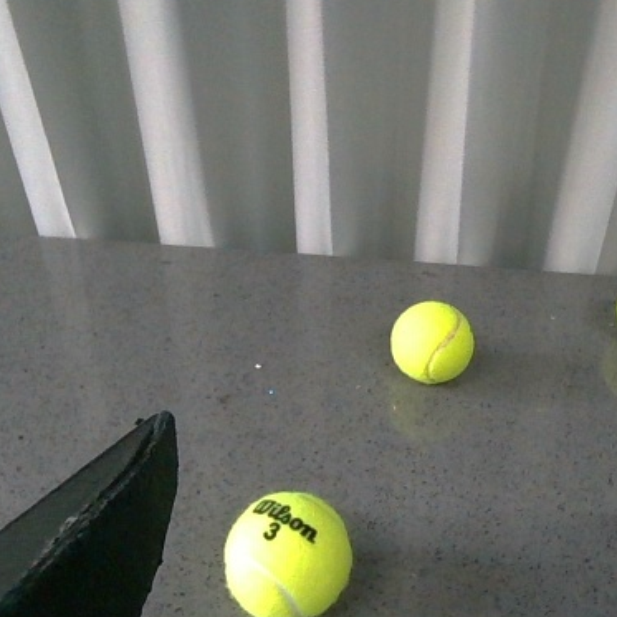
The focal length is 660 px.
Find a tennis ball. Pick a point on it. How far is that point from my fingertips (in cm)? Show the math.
Where the fingertips would meet: pixel (439, 441), depth ≈ 10.2 cm
Tennis ball: pixel (286, 556), depth ≈ 32.9 cm
Forward = object depth - fingertip depth = 32.9 - 10.2 = 22.7 cm
Right of the fingertips ≈ -5.6 cm
Down from the fingertips ≈ 10.6 cm
Total distance = √(forward² + right² + down²) = √(22.7² + (-5.6)² + 10.6²) = 25.7 cm
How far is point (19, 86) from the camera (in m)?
0.645
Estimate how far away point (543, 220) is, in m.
0.714
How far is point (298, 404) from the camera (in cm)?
51.3
